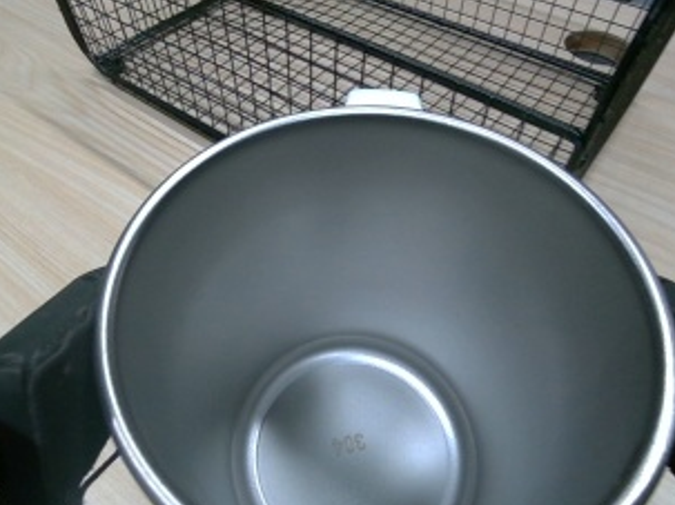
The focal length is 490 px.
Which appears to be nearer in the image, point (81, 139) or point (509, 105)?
point (509, 105)

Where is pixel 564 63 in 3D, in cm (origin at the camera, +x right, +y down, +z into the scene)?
(15.9, -13.3, 34.2)

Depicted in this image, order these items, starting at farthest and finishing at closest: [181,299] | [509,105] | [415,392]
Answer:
[509,105], [415,392], [181,299]

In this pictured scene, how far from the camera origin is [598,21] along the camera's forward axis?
15.42 inches

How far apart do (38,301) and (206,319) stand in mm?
186

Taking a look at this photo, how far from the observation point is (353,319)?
0.104 meters

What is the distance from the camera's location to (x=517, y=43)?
356 mm

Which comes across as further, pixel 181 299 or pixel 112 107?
pixel 112 107

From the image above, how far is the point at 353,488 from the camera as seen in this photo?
92 millimetres

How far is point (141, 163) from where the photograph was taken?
0.940ft

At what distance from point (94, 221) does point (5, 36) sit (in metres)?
0.235

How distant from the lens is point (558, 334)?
0.272 ft

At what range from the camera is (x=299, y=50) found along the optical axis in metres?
0.356

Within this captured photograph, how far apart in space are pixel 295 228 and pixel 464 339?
0.040 metres

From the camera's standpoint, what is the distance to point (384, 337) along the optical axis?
105mm

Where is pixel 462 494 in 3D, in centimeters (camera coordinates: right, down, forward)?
(2.3, 4.5, 9.1)

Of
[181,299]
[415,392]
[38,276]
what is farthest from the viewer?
[38,276]

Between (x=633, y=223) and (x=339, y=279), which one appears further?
(x=633, y=223)

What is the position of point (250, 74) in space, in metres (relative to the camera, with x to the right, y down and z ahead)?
(-0.061, -0.124, 0.334)

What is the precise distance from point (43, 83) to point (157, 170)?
13.7cm

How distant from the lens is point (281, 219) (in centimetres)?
9.1

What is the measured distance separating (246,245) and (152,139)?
24.3 cm

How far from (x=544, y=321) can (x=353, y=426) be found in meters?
0.042
